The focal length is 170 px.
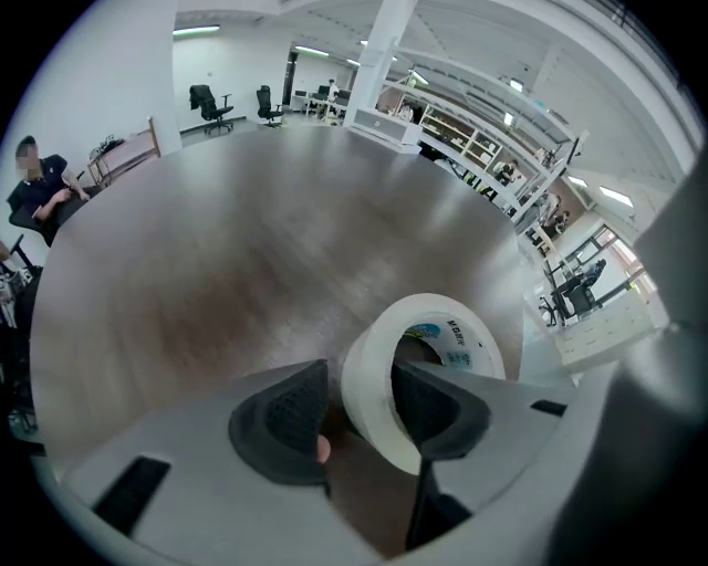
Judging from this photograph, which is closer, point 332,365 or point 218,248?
point 332,365

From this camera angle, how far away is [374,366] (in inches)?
3.06

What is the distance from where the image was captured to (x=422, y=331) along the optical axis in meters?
0.12

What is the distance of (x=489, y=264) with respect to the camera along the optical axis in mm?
267

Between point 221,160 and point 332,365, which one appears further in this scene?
point 221,160

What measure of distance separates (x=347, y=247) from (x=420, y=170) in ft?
1.52

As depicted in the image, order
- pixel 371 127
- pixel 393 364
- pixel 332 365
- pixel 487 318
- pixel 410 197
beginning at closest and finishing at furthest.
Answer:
pixel 393 364 → pixel 332 365 → pixel 487 318 → pixel 410 197 → pixel 371 127

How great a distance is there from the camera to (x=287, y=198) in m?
0.22

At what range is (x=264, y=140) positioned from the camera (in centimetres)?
33.2

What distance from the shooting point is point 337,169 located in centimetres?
30.6

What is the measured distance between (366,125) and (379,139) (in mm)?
101

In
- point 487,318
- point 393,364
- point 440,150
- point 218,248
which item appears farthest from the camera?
point 440,150

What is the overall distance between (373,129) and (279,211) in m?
0.63

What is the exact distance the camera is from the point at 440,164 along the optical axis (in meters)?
1.50

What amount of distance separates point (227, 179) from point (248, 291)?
227 mm

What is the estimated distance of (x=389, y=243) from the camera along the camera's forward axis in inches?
8.51

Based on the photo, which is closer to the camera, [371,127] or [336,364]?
[336,364]

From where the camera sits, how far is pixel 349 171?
312 mm

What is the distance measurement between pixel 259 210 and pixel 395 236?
7.38 inches

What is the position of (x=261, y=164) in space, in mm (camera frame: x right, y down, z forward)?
(-181, -222, 259)

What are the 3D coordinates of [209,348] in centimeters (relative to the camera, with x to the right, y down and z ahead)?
(-11.5, 5.5, 10.1)

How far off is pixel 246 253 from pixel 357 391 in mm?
163

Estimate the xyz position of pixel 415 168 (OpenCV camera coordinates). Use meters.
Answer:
(0.189, -0.351, 0.457)
